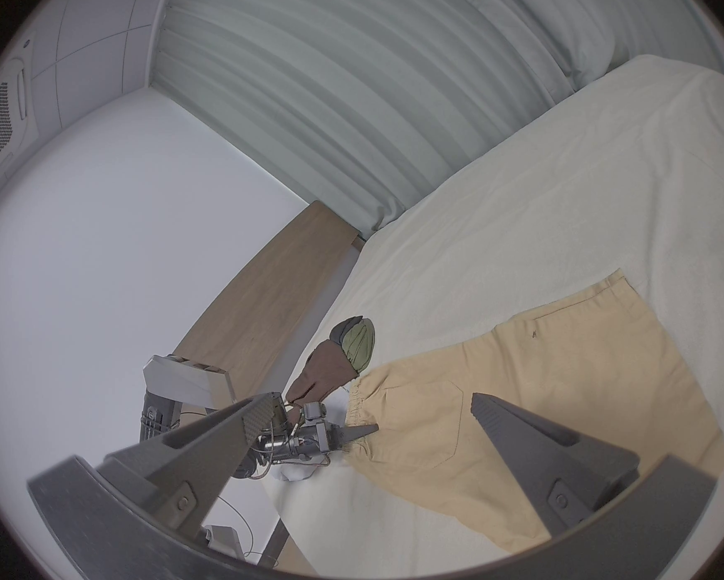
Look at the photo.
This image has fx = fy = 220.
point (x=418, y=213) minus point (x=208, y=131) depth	-17 cm
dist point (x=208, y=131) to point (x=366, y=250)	151 cm
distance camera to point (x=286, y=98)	95 cm
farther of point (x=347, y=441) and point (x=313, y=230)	point (x=313, y=230)
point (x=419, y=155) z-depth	100 cm
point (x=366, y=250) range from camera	132 cm
